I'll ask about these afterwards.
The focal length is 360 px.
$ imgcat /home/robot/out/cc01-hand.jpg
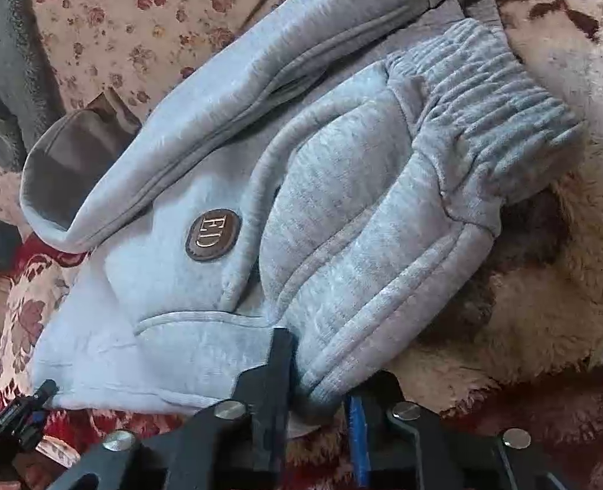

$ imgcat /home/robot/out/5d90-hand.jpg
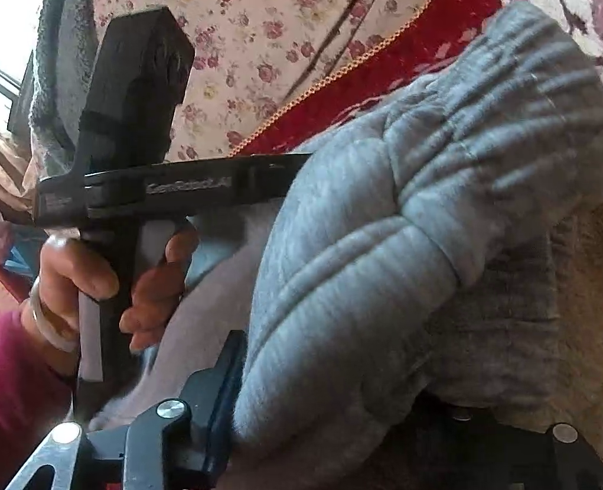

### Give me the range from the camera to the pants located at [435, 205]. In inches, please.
Around 2.8 inches.

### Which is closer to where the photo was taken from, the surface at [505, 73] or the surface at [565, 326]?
The nearer one is the surface at [505, 73].

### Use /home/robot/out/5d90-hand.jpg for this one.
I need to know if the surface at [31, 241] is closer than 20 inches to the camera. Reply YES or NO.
NO

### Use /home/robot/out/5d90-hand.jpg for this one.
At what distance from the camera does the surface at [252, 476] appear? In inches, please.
The surface at [252, 476] sits about 3.6 inches away.

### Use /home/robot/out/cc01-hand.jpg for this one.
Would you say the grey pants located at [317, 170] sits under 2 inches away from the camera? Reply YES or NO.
NO

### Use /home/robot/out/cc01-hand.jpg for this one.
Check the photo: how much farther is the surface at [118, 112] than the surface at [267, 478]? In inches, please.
Roughly 17.2 inches farther from the camera.

